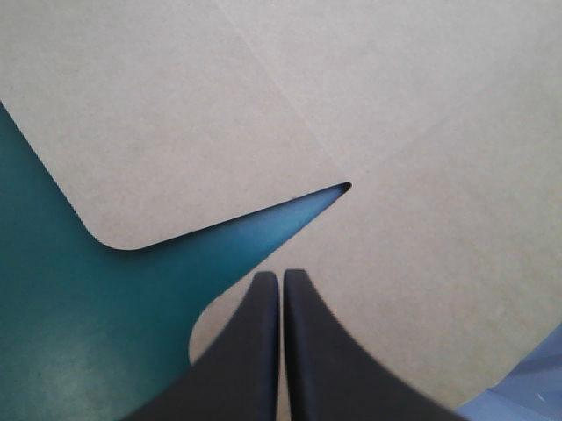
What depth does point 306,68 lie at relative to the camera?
195 mm

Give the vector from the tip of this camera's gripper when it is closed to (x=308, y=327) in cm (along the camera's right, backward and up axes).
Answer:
(0.5, 3.4, 0.4)

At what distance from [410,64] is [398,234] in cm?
7.8

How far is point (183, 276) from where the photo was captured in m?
0.18

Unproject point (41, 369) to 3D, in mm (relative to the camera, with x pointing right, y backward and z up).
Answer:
(-90, -168, -70)

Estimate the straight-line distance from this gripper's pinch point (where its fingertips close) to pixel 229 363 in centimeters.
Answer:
4.7

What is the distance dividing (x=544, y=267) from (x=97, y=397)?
192 mm

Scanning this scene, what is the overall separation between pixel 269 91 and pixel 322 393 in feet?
0.48

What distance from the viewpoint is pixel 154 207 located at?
7.14 inches

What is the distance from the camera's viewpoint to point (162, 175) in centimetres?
18.4

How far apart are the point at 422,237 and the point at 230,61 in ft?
0.37

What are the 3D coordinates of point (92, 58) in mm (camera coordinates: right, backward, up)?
(-79, -188, 56)

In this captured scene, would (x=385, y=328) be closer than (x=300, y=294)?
No

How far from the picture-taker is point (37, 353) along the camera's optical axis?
0.17m

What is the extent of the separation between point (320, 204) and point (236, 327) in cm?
10.6

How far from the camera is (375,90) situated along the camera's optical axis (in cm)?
19.6

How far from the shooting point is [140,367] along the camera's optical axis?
17.1 centimetres

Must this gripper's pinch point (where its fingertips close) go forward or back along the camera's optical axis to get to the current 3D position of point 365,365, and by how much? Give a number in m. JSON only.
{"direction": "back", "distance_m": 0.047}

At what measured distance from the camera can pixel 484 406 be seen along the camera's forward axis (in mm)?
181

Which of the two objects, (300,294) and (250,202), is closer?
(300,294)

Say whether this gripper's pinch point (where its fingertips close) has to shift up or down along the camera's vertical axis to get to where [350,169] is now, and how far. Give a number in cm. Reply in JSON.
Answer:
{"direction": "up", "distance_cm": 4.0}

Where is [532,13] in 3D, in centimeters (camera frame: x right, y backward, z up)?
(12.1, -20.8, 8.3)

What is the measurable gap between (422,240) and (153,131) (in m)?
0.12

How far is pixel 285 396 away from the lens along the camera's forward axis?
15.6 centimetres
